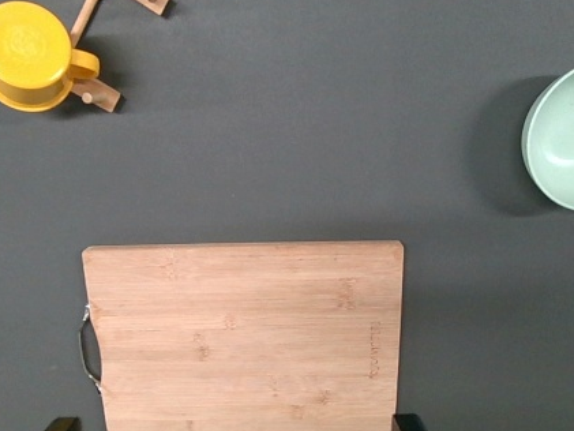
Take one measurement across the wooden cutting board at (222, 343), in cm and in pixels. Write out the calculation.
Actual size ≈ 32.6 cm
Opposite edges: (98, 343), (398, 343)
Size in pixels = 398 - 98 = 300 px
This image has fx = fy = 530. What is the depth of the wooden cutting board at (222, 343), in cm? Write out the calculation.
Depth = focal length * actual size / size in pixels = 530 * 32.6 / 300 = 57.6 cm
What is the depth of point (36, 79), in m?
0.408
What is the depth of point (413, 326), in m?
0.575
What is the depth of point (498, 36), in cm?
49.0
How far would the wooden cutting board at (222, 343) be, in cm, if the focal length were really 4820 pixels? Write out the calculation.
Depth = focal length * actual size / size in pixels = 4820 * 32.6 / 300 = 523.8 cm
